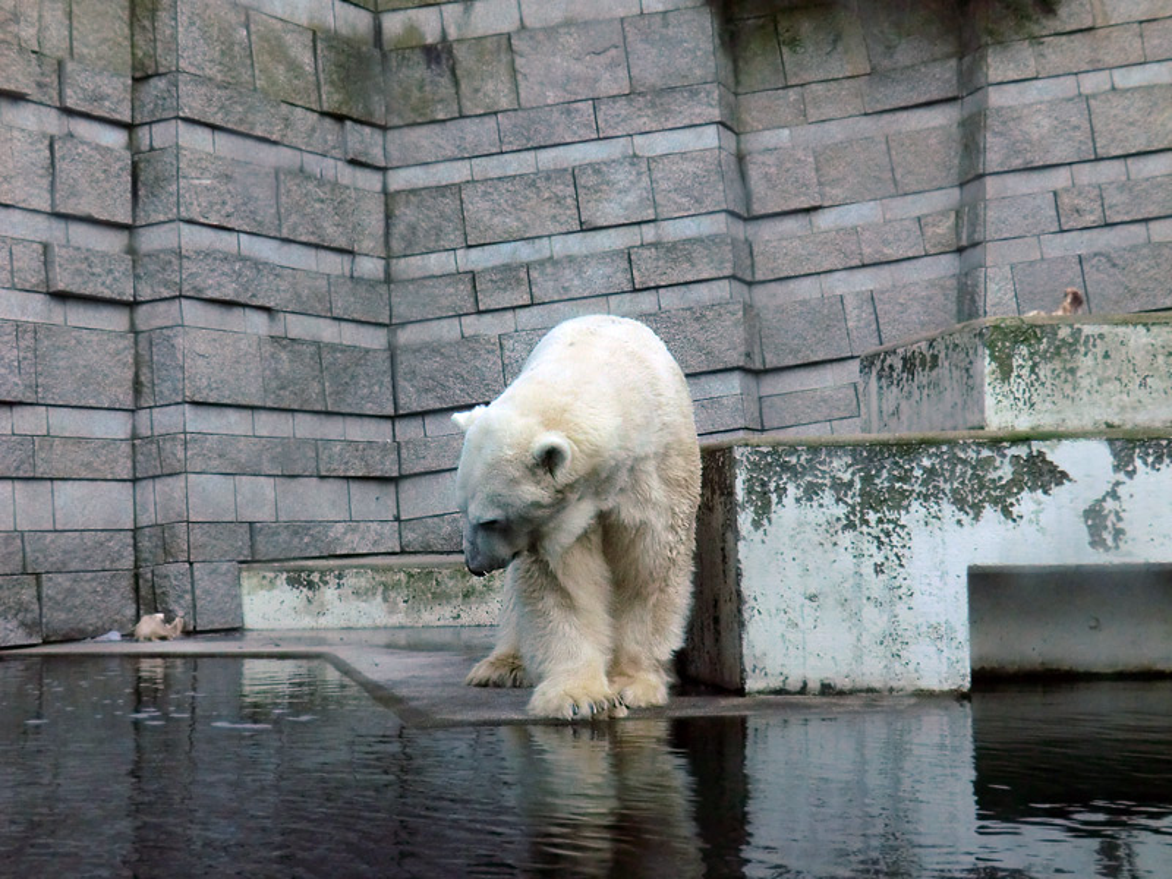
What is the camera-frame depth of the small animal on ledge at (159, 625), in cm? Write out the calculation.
Edge pixels: (134, 628), (184, 625)
Real size across the line of sight ≈ 32.5 cm
Size in the image = √((184 − 134)² + (628 − 625)²) = 50 px
Focal length ≈ 1520 px
Distance = focal length × real size / size in the image = 1520 × 32.5 / 50 = 988.0 cm
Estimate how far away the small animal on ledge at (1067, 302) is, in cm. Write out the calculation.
Edge pixels: (1028, 316), (1075, 287)
Real size across the line of sight ≈ 31.6 cm
Size in the image = √((1075 − 1028)² + (316 − 287)²) = 55 px
Distance = focal length × real size / size in the image = 1520 × 31.6 / 55 = 873.3 cm
